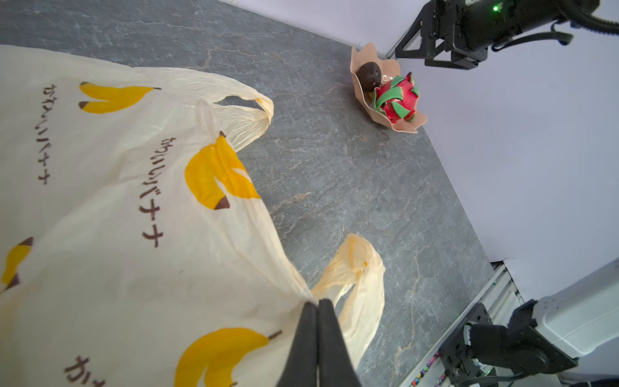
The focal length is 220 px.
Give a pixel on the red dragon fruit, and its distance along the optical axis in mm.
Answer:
(397, 99), 487 mm

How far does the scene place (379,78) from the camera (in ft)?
1.736

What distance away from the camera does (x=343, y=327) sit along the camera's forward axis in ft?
0.313

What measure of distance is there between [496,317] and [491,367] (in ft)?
0.427

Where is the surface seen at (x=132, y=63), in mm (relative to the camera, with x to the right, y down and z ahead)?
(-251, -166, 303)

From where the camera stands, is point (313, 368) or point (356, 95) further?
point (356, 95)

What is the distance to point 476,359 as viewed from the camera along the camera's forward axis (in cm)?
40.7

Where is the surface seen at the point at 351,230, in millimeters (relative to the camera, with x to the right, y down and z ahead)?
(71, 67, 391)

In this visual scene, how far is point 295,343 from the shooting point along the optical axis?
0.230 feet

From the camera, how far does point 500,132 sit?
58.8 centimetres

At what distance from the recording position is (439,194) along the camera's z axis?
23.51 inches

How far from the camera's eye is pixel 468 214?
65.9cm

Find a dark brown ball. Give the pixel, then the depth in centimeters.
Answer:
(368, 74), 51.6 centimeters

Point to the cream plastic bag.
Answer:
[116,200]

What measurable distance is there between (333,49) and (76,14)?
50.3cm

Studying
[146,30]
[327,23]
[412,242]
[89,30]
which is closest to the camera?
[89,30]

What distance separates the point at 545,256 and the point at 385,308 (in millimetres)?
530

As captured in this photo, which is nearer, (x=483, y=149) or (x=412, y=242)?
(x=412, y=242)

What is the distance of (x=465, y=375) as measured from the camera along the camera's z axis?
1.275ft

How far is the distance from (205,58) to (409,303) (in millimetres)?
540
